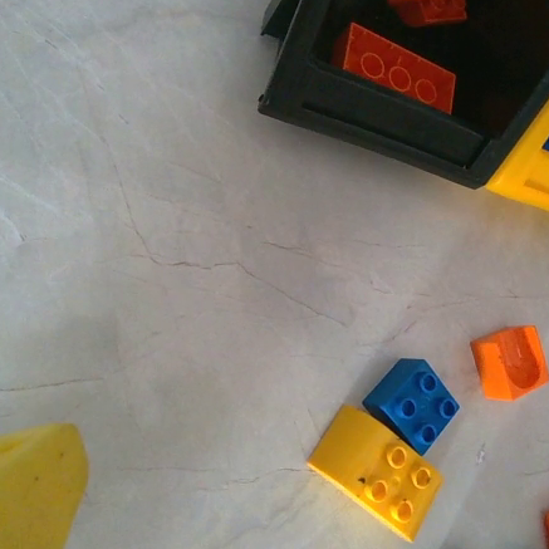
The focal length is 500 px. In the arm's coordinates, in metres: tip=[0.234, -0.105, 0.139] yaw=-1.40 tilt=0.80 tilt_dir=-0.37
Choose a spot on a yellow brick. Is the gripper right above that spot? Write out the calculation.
Yellow brick: at (378, 471)
Going straight down, the gripper lands at: (186, 405)
Error right in the image: about 0.078 m
Error up in the image: about -0.030 m
Image right, in the arm's axes = (cos(yaw), sin(yaw)) = (cos(-1.40), sin(-1.40)) = (0.170, -0.985)
Image up, in the arm's axes = (-sin(yaw), cos(yaw)) = (0.985, 0.170)
Move = error right * image right + error up * image up = 0.078 * (0.170, -0.985) + (-0.030) * (0.985, 0.170) = (-0.016, -0.082) m
Target = tip + move = (0.234, -0.105) + (-0.016, -0.082) = (0.218, -0.187) m
Length of the move = sqrt((-0.016)^2 + (-0.082)^2) = 0.084 m
Lined up (within 0.02 m)? 0.084 >= 0.02, so no
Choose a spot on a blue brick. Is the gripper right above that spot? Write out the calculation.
Blue brick: at (412, 401)
Going straight down, the gripper lands at: (186, 405)
Error right in the image: about 0.094 m
Error up in the image: about 0.000 m
Image right, in the arm's axes = (cos(yaw), sin(yaw)) = (cos(-1.40), sin(-1.40)) = (0.170, -0.985)
Image up, in the arm's axes = (-sin(yaw), cos(yaw)) = (0.985, 0.170)
Move = error right * image right + error up * image up = 0.094 * (0.170, -0.985) + 0.000 * (0.985, 0.170) = (0.016, -0.093) m
Target = tip + move = (0.234, -0.105) + (0.016, -0.093) = (0.250, -0.198) m
Length of the move = sqrt(0.016^2 + (-0.093)^2) = 0.094 m
Lined up (within 0.02 m)? 0.094 >= 0.02, so no
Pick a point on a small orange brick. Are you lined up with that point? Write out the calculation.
Small orange brick: at (510, 361)
Going straight down, the gripper lands at: (186, 405)
Error right in the image: about 0.165 m
Error up in the image: about 0.017 m
Image right, in the arm's axes = (cos(yaw), sin(yaw)) = (cos(-1.40), sin(-1.40)) = (0.170, -0.985)
Image up, in the arm's axes = (-sin(yaw), cos(yaw)) = (0.985, 0.170)
Move = error right * image right + error up * image up = 0.165 * (0.170, -0.985) + 0.017 * (0.985, 0.170) = (0.045, -0.160) m
Target = tip + move = (0.234, -0.105) + (0.045, -0.160) = (0.279, -0.265) m
Length of the move = sqrt(0.045^2 + (-0.160)^2) = 0.166 m
Lined up (within 0.02 m)? 0.166 >= 0.02, so no
